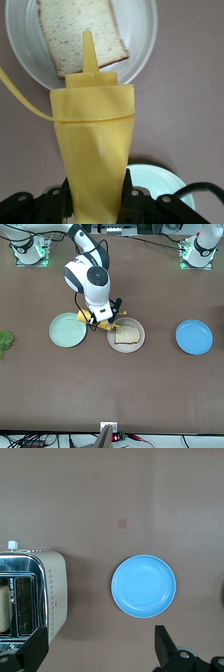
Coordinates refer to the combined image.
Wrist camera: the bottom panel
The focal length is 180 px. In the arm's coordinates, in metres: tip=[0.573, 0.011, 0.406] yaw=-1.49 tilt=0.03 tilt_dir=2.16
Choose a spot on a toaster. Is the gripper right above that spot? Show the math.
Toaster: pixel (51, 583)
Going straight down, the gripper lands at: (114, 567)
Offset right in the image ≈ -0.149 m
Offset up in the image ≈ -0.016 m
Image right, in the arm's axes = (cos(yaw), sin(yaw)) = (cos(-1.49), sin(-1.49)) = (0.081, -0.997)
Image up, in the arm's axes = (-sin(yaw), cos(yaw)) = (0.997, 0.081)
Move = offset right · image right + offset up · image up = -0.149 · (0.081, -0.997) + (-0.016) · (0.997, 0.081) = (-0.028, 0.147) m
New position = tip + move = (0.573, 0.011) + (-0.028, 0.147) = (0.545, 0.158) m
Length of the move = √((-0.028)² + 0.147²) = 0.150 m
Lined up (within 0.02 m)? 0.150 ≥ 0.02, so no
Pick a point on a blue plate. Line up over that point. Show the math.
Blue plate: pixel (143, 586)
Going straight down, the gripper lands at: (114, 567)
Offset right in the image ≈ 0.089 m
Offset up in the image ≈ -0.059 m
Image right, in the arm's axes = (cos(yaw), sin(yaw)) = (cos(-1.49), sin(-1.49)) = (0.081, -0.997)
Image up, in the arm's axes = (-sin(yaw), cos(yaw)) = (0.997, 0.081)
Move = offset right · image right + offset up · image up = 0.089 · (0.081, -0.997) + (-0.059) · (0.997, 0.081) = (-0.052, -0.094) m
New position = tip + move = (0.573, 0.011) + (-0.052, -0.094) = (0.521, -0.083) m
Length of the move = √((-0.052)² + (-0.094)²) = 0.107 m
Lined up to begin with (within 0.02 m)? 0.107 ≥ 0.02, so no
